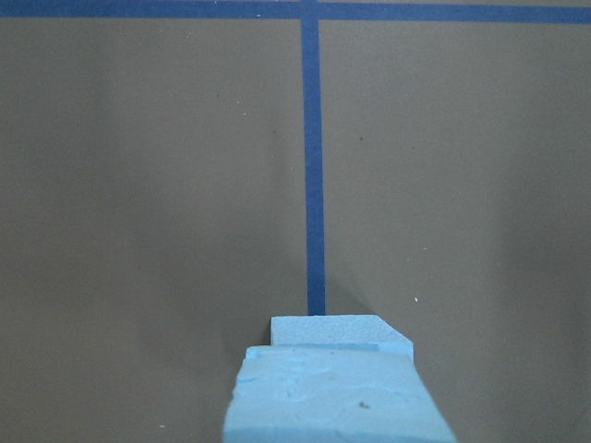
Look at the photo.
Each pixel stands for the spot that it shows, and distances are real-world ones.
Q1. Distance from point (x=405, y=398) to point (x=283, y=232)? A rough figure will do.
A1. Roughly 14 cm

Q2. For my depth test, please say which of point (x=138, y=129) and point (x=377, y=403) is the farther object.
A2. Point (x=138, y=129)

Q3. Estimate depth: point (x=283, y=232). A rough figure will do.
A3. Roughly 24 cm

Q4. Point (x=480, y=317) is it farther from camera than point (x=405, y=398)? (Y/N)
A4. Y

